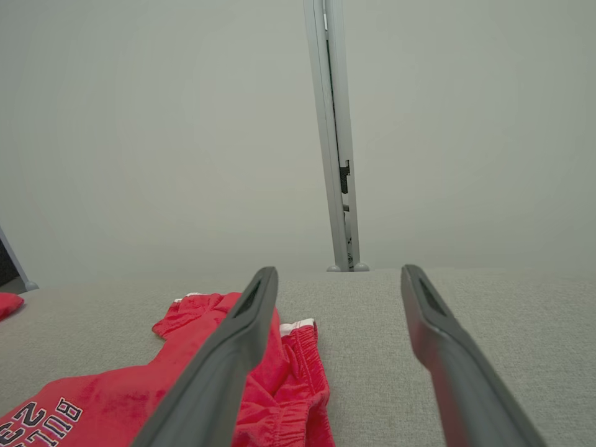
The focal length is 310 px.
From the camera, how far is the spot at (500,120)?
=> Approx. 22.6 inches
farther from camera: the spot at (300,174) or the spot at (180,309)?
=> The spot at (300,174)
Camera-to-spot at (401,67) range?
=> Approx. 23.2 inches
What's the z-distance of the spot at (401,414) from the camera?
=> Approx. 9.0 inches
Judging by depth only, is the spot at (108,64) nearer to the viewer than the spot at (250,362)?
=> Nope
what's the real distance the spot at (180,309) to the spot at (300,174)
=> Approx. 16.2 inches
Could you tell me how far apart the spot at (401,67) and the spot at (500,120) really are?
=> Approx. 9.1 inches
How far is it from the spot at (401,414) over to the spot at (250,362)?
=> Approx. 8.1 inches
